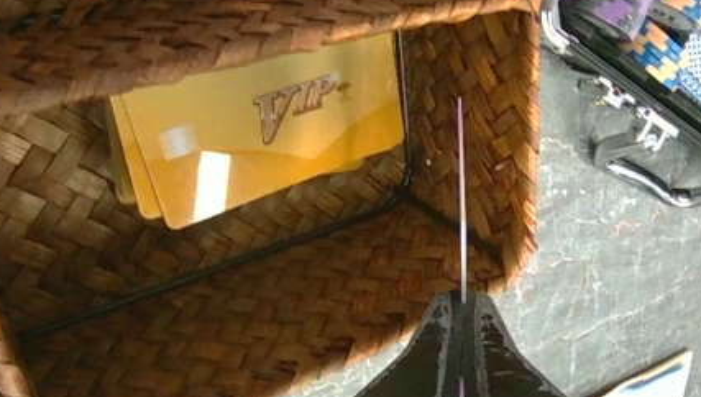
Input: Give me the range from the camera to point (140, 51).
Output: 16.9 cm
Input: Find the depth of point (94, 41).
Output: 18.0 cm
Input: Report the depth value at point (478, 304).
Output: 13.1 cm
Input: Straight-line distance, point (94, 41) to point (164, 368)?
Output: 9.6 cm
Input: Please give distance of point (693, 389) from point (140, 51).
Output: 49.4 cm
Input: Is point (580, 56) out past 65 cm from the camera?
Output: no
